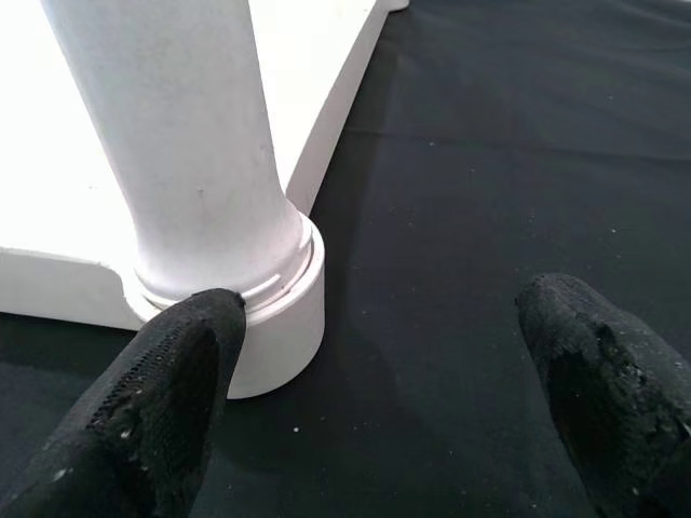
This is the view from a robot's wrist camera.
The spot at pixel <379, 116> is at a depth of 27 cm.
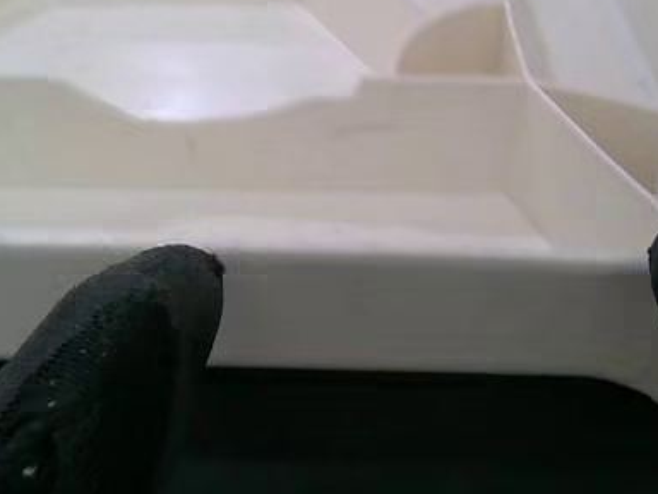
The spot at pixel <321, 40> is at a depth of 20 cm.
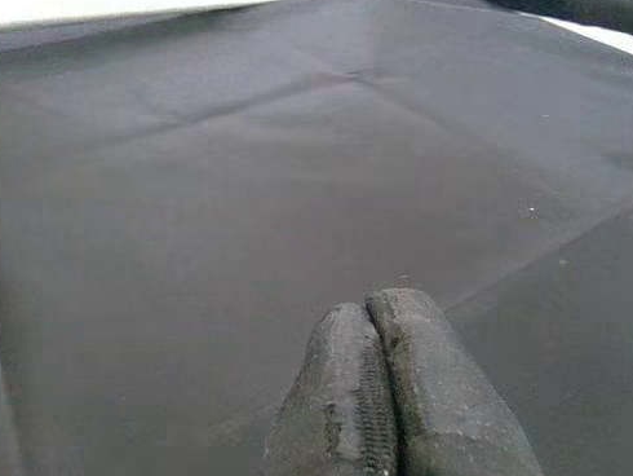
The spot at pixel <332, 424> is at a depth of 6 cm.
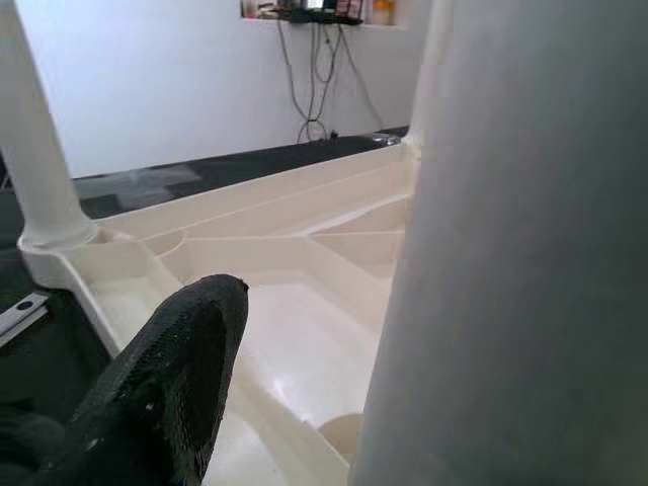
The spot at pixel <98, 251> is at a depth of 26 cm.
